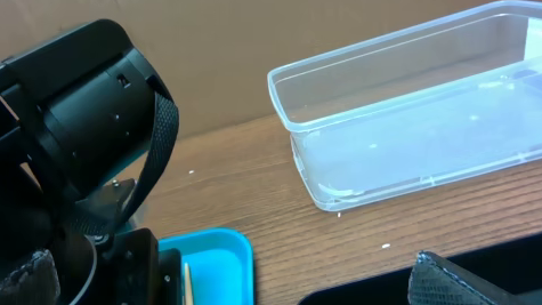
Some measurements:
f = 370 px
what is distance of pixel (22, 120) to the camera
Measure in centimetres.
about 13.2 cm
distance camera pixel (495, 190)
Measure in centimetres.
about 36.2 cm
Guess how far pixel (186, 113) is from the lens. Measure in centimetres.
about 62.5 cm
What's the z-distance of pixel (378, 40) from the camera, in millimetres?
about 481 mm
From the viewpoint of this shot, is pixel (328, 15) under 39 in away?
yes
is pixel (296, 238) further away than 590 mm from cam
no
